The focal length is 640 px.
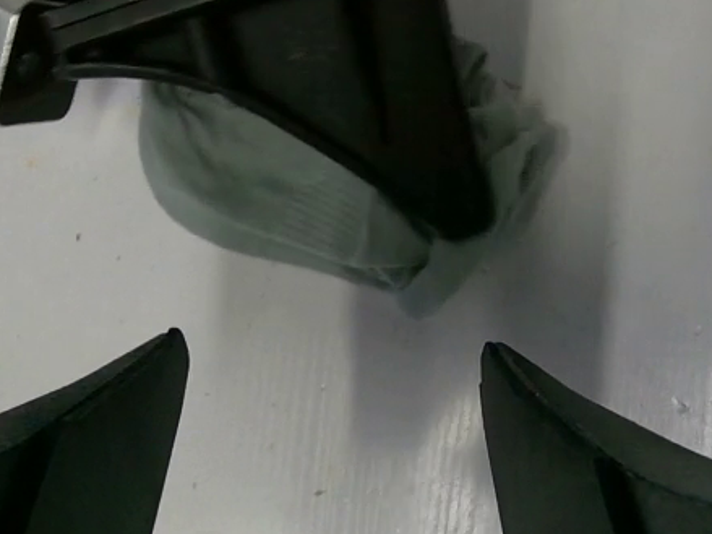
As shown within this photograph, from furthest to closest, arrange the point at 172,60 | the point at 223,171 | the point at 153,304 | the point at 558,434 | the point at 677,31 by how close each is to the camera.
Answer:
1. the point at 153,304
2. the point at 223,171
3. the point at 677,31
4. the point at 172,60
5. the point at 558,434

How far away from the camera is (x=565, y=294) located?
0.630 ft

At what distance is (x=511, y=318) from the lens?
0.20 metres

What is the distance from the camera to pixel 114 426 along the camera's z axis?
4.16 inches

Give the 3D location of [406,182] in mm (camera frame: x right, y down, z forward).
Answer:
(14, -23, 172)

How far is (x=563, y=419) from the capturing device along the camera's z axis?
0.309ft

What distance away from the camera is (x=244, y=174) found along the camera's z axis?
0.22 meters

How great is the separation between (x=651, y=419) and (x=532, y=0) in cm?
13.3

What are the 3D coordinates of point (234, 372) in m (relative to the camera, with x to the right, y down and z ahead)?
(-0.044, 0.038, 0.231)

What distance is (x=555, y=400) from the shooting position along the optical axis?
0.340ft

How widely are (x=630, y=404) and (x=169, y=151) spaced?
6.84 inches

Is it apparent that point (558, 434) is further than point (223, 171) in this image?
No

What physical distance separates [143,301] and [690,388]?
7.56 inches

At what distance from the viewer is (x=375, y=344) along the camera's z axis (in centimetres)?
21.3

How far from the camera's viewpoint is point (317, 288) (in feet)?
0.73

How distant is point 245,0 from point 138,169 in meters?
0.12

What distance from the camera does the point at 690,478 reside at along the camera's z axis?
2.88 inches

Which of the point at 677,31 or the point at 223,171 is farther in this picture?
the point at 223,171

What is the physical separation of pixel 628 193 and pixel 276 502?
15.5 centimetres

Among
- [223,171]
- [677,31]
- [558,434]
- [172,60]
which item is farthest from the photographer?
[223,171]

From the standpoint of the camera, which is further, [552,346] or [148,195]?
[148,195]

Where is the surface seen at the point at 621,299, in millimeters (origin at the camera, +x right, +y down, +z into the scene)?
(78, 10, 186)

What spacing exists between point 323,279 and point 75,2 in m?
0.11
